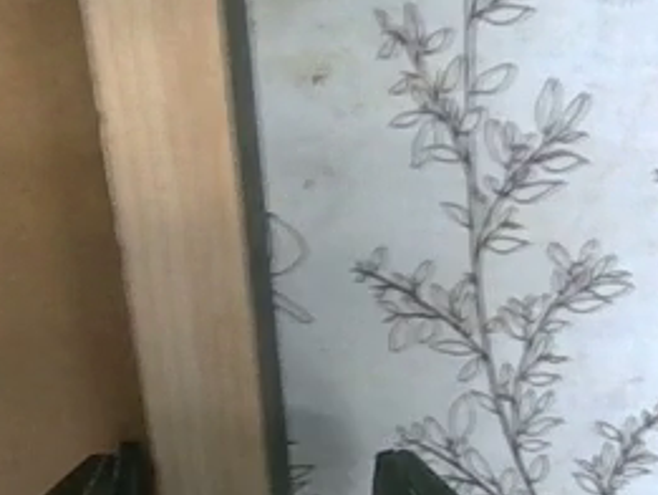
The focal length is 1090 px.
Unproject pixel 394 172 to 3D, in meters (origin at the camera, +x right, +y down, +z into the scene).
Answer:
(0.008, -0.009, 0.140)

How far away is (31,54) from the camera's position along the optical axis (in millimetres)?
129

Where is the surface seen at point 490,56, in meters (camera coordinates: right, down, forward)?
(0.019, -0.023, 0.135)

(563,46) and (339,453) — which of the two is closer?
(563,46)

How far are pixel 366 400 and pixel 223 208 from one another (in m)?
0.043

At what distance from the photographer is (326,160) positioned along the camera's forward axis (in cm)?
14.0

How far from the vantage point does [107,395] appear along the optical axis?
0.476ft

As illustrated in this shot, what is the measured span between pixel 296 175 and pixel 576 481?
0.198 feet

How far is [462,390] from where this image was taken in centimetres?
15.1

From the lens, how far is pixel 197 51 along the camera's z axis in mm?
117

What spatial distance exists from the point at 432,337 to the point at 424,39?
0.040 m

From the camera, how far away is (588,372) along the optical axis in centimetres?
15.0

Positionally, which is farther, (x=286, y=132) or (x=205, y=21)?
(x=286, y=132)

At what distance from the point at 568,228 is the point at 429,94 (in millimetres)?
25

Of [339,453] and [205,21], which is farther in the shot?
[339,453]

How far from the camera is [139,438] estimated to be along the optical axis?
0.477 feet

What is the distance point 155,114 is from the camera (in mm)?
119

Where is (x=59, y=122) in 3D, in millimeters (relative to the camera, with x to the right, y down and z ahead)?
(-33, -15, 132)

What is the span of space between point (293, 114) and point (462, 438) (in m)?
0.052

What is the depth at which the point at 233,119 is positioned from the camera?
121mm

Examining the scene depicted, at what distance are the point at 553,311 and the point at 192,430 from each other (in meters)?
0.051
